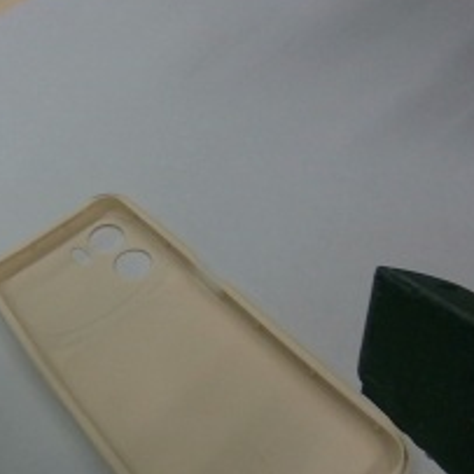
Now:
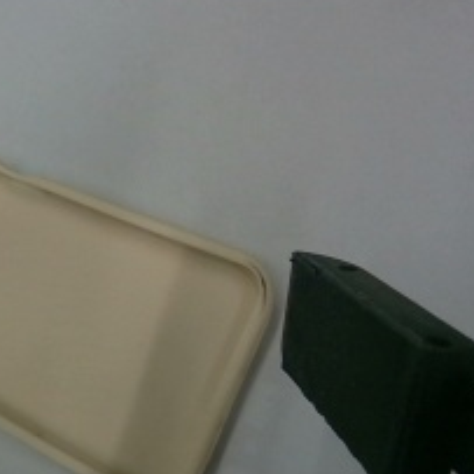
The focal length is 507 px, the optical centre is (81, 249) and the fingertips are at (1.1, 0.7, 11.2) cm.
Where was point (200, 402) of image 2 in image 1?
out of view
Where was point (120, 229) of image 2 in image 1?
[276, 354]
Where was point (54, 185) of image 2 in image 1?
[234, 295]
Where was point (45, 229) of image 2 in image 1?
[208, 327]
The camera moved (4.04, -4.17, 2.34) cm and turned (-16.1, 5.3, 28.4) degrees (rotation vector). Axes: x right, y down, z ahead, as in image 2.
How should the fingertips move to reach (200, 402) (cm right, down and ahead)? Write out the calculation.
Match in image 1: out of view, so can't triangulate
Estimated depth ≈ 15.1 cm
Right of the camera = (x - centre x) * depth / focal length = (200 - 81) * 15.1 / 507 = 3.5 cm
Down from the camera = (y - centre y) * depth / focal length = (402 - 249) * 15.1 / 507 = 4.6 cm
From the fingertips = (right, down, depth) - fingertips = (3.5, 4.6, 15.1) - (1.1, 0.7, 11.2) = (2.4, 3.9, 3.9) cm
Would closing now pinch that exact spot? no
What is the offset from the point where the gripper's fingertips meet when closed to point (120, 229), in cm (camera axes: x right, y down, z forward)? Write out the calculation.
Match in image 1: (276, 354)
Lens distortion: small
With the camera's turn undone = (276, 354) rotated by (16.1, -5.3, -28.4) degrees = (218, 123)
Shift in y = 123 - 229 = -106 px
Pixels from centre = 123 - 249 = -126 px
Depth = (focal length * move down - pixels from centre * move ahead) / shift = (507 * (-4.17) - (-126) * 2.34) / (-106) = (-2114.19 - (-294.84)) / (-106) = -1819.35 / (-106) = 17.2 cm
Right of the camera = (x - centre x) * depth / focal length = (120 - 81) * 17.2 / 507 = 1.3 cm
Down from the camera = (y - centre y) * depth / focal length = (229 - 249) * 17.2 / 507 = -0.7 cm
From the fingertips = (right, down, depth) - fingertips = (1.3, -0.7, 17.2) - (1.1, 0.7, 11.2) = (0.2, -1.4, 6.0) cm
Would closing now pinch that exact spot? no
